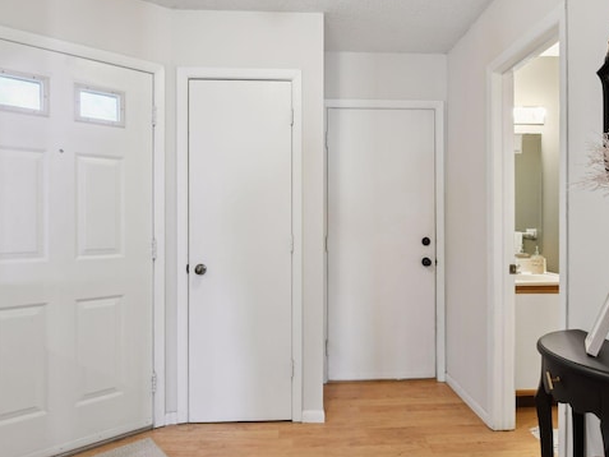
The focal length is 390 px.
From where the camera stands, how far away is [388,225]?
9.74 ft

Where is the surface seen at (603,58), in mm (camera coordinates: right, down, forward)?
(1107, -631, 1382)

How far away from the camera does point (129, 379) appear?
228 centimetres

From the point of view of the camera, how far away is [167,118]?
7.74 feet

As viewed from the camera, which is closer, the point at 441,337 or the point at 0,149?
the point at 0,149

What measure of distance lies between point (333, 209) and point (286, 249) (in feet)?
2.35

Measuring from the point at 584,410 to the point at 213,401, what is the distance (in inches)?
76.5

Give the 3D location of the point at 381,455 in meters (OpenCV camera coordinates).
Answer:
(0.41, 1.19, 2.06)

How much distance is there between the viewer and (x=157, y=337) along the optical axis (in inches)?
92.8

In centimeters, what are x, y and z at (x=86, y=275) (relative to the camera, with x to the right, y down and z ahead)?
(-117, 25, 214)

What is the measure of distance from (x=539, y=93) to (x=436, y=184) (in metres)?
1.04

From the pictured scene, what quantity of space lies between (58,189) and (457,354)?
2711mm

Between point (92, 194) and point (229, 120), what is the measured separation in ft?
2.83

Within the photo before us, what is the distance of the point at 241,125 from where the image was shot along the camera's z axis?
2.36 metres

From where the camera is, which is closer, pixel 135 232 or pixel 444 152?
pixel 135 232

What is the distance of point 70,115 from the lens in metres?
2.08

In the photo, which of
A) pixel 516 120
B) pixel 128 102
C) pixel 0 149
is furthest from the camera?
pixel 516 120

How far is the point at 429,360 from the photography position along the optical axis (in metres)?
3.00

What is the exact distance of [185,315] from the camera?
2382mm

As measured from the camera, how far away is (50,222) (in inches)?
80.3

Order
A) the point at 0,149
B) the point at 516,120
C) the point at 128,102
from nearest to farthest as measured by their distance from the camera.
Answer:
1. the point at 0,149
2. the point at 128,102
3. the point at 516,120

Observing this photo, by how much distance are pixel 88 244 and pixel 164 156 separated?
25.3 inches

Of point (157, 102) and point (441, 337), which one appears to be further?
point (441, 337)
